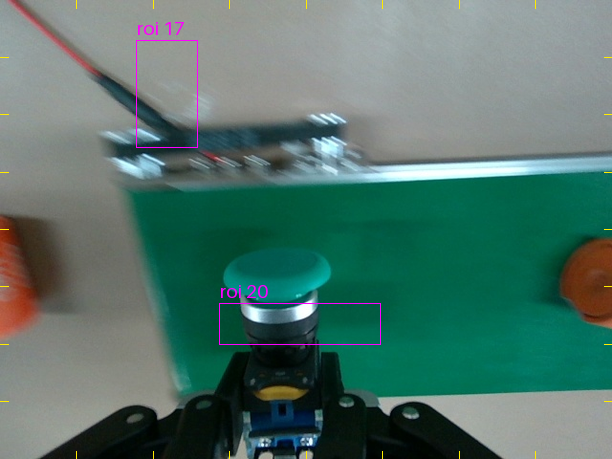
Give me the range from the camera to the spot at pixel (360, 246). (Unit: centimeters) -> 20.1cm
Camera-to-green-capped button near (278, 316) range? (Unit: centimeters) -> 12.5cm
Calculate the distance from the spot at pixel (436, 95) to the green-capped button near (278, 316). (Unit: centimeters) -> 18.4cm
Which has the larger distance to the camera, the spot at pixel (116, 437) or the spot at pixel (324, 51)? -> the spot at pixel (324, 51)
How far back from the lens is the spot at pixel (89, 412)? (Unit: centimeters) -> 34.8cm
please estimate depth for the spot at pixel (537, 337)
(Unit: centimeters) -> 22.1cm
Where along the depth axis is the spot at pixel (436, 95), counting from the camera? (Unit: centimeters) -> 23.4cm
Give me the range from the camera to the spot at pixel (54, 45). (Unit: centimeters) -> 22.5cm
